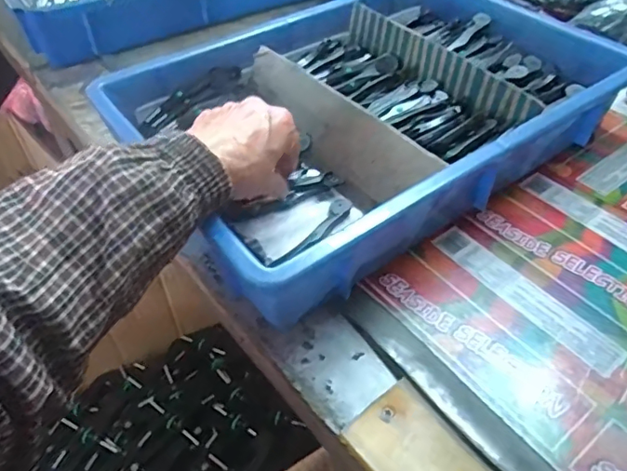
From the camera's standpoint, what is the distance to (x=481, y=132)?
44.2 cm

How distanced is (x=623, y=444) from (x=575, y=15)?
50.9cm

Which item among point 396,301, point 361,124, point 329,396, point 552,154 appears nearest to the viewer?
point 329,396

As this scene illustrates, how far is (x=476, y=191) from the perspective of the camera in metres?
0.431

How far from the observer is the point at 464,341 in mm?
370

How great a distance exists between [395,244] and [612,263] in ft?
0.569

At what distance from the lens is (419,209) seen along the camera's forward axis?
0.378 m

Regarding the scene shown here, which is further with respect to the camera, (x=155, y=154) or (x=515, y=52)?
(x=515, y=52)

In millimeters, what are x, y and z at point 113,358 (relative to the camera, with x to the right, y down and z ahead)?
(-246, 151, 655)

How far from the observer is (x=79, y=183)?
0.275 metres

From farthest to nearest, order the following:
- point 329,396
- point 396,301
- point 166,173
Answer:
point 396,301 → point 329,396 → point 166,173

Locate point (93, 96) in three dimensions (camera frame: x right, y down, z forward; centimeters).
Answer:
(-19.4, -12.2, 46.3)

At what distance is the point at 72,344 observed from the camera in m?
0.264

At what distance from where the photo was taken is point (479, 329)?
37.7 cm

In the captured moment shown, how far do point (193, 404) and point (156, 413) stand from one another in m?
0.039

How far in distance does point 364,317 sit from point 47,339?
207 mm

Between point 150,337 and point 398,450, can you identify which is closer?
point 398,450

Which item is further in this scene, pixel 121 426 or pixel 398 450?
pixel 121 426

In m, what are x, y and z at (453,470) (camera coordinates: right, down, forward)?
(0.080, 0.134, 0.308)

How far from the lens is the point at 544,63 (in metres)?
0.559

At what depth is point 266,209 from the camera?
449 mm

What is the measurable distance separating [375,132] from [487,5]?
29.0 cm
